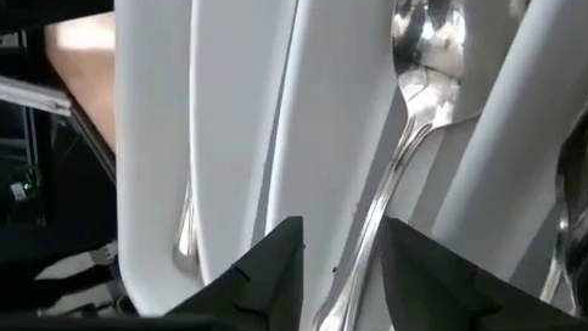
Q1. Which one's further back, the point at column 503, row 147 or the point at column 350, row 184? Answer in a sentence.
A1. The point at column 350, row 184 is further away.

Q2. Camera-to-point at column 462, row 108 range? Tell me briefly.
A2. Approximately 11 centimetres.

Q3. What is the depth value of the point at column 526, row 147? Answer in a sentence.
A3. The camera is 8 centimetres from the point at column 526, row 147.

